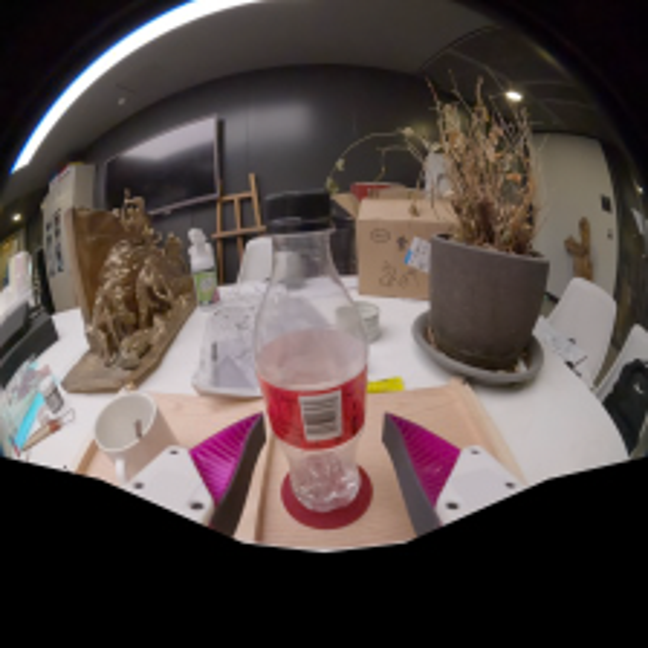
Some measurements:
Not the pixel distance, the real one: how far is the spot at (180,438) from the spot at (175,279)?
approximately 53.6 centimetres
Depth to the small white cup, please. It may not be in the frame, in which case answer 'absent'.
approximately 19.8 centimetres
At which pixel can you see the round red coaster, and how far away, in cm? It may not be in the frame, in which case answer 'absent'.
(325,519), 17.6 centimetres
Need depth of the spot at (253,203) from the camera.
approximately 203.6 centimetres
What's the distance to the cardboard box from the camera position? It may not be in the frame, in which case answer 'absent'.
approximately 59.9 centimetres
